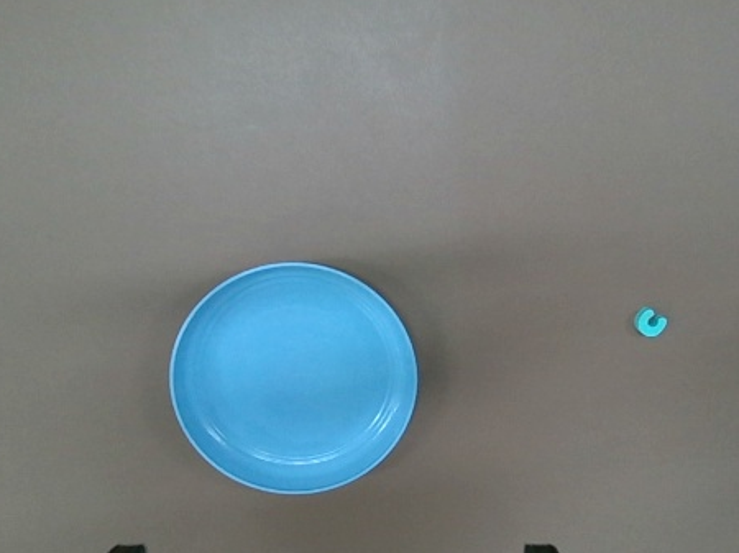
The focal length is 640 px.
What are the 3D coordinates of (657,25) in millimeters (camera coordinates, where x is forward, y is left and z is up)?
(497, -222, 193)

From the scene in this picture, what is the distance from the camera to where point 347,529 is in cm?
56.5

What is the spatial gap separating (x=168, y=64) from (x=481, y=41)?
235 millimetres

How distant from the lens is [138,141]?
49.1cm

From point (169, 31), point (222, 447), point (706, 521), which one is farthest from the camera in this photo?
point (706, 521)

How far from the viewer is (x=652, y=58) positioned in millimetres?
501

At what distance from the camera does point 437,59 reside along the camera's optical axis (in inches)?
19.39

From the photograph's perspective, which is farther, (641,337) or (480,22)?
(641,337)

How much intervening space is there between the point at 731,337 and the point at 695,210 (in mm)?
120

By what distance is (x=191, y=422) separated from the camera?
52.0 centimetres

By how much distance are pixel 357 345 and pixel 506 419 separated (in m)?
0.150

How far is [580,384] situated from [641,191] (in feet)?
0.563

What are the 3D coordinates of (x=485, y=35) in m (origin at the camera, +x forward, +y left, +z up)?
(0.491, -0.088, 0.182)

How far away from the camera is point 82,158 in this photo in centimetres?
49.1

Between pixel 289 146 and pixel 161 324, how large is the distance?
17.7cm

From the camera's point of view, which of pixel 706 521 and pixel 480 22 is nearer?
pixel 480 22

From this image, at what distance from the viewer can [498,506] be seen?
569mm

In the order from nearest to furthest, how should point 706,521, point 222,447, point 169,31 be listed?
point 169,31
point 222,447
point 706,521

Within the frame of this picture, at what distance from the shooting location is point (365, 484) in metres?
0.558

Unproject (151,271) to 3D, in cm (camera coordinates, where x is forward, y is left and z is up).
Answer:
(51.1, 17.4, 0.3)

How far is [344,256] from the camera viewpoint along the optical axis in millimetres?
518

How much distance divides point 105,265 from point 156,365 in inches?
3.57

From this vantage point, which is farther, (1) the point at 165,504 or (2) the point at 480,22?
(1) the point at 165,504
